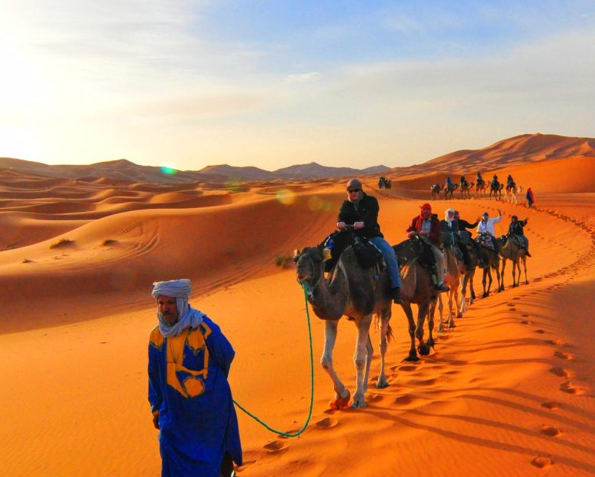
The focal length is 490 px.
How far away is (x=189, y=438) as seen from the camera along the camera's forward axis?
4.29 m

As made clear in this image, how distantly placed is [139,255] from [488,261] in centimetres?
1740

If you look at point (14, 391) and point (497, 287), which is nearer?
point (14, 391)

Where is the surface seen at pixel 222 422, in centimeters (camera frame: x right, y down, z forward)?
(-69, 171, 445)

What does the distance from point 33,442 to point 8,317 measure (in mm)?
12098

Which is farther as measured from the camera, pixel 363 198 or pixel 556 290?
pixel 556 290

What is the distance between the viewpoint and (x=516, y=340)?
8.11 m

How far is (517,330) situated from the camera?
861 cm

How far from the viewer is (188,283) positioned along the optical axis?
4.33 m

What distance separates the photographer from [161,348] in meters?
4.30

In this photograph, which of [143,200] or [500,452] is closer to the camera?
[500,452]

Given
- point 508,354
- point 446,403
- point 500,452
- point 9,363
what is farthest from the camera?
point 9,363

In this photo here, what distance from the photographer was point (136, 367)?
10152 millimetres

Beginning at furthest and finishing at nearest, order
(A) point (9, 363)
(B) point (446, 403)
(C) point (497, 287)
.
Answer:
(C) point (497, 287) → (A) point (9, 363) → (B) point (446, 403)

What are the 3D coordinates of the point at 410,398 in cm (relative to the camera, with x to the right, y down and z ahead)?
(148, 209, 625)

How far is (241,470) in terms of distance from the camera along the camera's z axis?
4970 mm

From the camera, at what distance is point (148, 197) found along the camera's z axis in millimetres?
58658

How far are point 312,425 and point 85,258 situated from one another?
20932 mm

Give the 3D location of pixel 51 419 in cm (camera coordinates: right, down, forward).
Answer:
(-384, 283, 753)

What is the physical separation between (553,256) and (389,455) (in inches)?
734

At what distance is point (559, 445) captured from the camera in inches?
182

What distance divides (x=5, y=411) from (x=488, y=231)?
13644 mm

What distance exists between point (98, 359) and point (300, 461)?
7627mm
